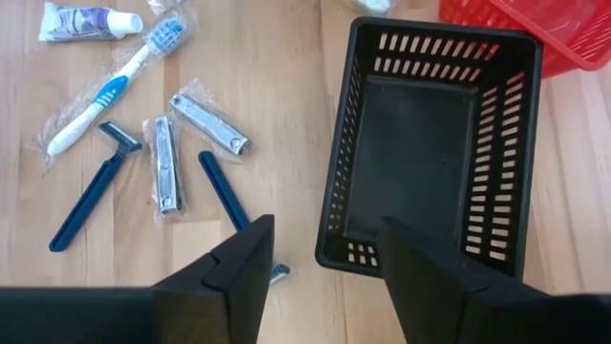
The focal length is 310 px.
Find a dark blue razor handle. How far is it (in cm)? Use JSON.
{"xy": [107, 172], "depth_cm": 25.2}
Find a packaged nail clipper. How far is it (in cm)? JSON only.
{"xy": [194, 105], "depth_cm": 25.2}
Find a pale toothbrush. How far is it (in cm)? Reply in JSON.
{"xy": [166, 34], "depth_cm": 25.4}
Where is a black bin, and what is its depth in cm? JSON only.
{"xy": [433, 149], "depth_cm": 23.1}
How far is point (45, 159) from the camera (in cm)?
26.9
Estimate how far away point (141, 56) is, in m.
0.262
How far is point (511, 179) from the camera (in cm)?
18.1
